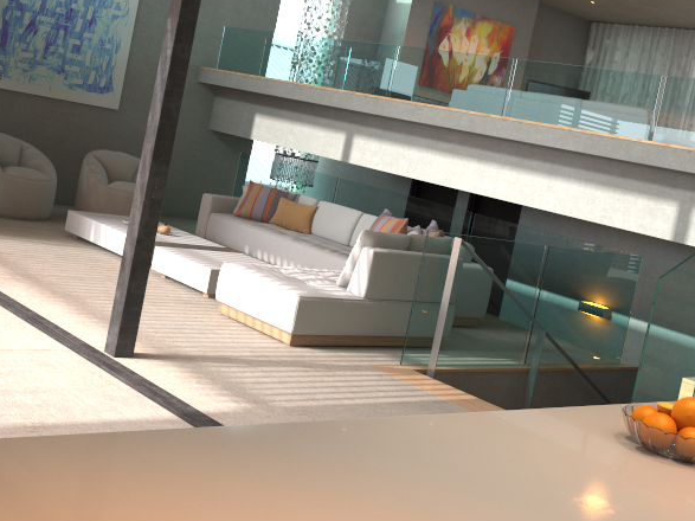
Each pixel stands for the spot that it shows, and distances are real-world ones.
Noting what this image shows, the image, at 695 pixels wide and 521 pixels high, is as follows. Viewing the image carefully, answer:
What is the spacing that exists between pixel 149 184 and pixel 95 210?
5.60m

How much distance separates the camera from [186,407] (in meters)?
5.51

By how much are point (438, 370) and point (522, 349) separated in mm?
1054

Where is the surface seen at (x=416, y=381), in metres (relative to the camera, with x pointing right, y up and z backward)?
(0.46, -0.81, -7.06)

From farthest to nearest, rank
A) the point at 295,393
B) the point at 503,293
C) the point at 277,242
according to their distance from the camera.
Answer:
1. the point at 277,242
2. the point at 503,293
3. the point at 295,393

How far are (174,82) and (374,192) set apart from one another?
604cm

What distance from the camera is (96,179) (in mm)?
11542

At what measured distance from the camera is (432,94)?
10.5 metres

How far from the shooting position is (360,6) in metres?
14.8

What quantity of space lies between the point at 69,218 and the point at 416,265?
4.10m

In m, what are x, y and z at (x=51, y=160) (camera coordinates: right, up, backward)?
(-3.43, 1.18, -12.55)

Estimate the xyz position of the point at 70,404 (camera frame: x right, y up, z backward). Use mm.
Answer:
(-1342, -697, -5309)

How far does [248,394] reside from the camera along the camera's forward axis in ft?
19.6

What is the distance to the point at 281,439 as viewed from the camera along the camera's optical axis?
2248 mm

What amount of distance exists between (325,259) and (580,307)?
249 centimetres

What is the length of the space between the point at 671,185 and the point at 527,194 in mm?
1546

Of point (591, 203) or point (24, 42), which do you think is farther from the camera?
point (24, 42)

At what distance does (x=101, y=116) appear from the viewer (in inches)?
504

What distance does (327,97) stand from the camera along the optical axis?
1148 centimetres

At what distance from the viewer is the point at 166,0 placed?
42.6ft

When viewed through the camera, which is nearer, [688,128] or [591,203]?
[688,128]

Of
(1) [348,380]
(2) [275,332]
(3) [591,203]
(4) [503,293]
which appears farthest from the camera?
(3) [591,203]
